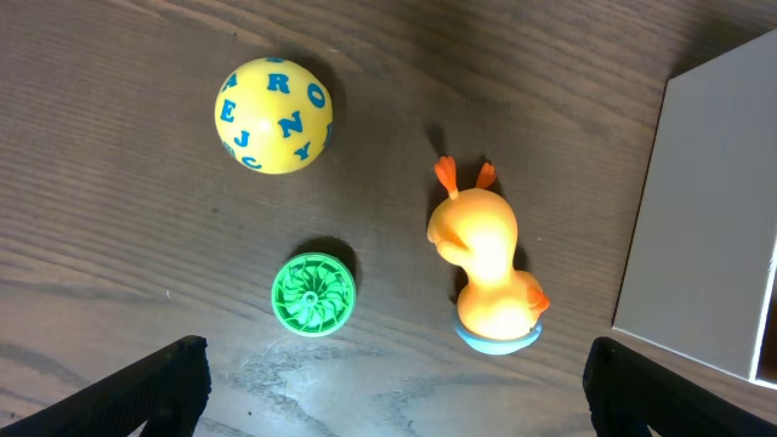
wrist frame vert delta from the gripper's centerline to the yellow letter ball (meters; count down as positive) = -0.031
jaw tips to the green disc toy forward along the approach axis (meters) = 0.125
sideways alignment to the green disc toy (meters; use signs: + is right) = -0.046
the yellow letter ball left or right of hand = left
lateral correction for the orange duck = right
